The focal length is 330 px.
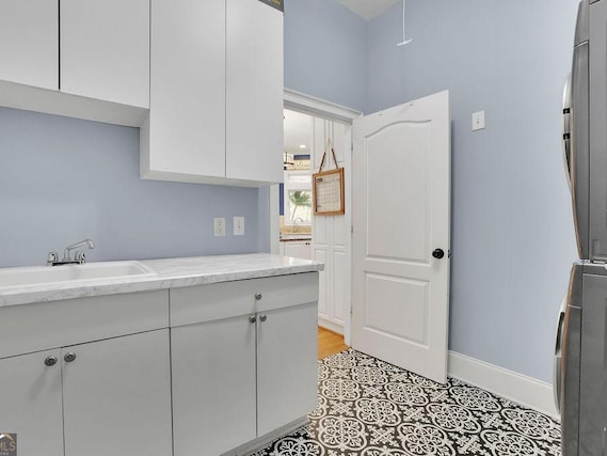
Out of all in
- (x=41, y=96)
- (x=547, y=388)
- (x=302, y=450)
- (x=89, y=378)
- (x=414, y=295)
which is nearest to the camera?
(x=89, y=378)

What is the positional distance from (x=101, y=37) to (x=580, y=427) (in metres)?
2.19

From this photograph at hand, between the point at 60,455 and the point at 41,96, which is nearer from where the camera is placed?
the point at 60,455

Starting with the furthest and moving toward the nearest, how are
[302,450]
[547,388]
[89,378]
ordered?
1. [547,388]
2. [302,450]
3. [89,378]

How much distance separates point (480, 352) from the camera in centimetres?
233

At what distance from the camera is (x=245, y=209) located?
2220 millimetres

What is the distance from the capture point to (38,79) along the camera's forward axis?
124 cm

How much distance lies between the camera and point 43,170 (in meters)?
1.51

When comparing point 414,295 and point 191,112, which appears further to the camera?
point 414,295

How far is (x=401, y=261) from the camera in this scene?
8.45ft

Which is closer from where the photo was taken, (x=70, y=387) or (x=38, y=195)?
(x=70, y=387)

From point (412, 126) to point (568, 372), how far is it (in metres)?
1.92

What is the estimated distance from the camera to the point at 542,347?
205 centimetres

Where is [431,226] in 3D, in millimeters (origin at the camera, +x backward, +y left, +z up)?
(-2391, -917, 8)

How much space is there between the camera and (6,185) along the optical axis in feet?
4.68

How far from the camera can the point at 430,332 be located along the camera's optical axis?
240 cm

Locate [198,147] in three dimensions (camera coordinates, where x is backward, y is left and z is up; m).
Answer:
(-1.67, 0.54, 0.41)

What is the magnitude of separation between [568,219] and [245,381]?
6.47ft

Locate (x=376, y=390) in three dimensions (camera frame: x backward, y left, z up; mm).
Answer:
(-2210, -482, -1087)

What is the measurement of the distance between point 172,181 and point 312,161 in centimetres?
214

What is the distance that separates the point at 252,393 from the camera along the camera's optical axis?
152 cm

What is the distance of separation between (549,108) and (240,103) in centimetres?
182

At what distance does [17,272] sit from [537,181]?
9.19 feet
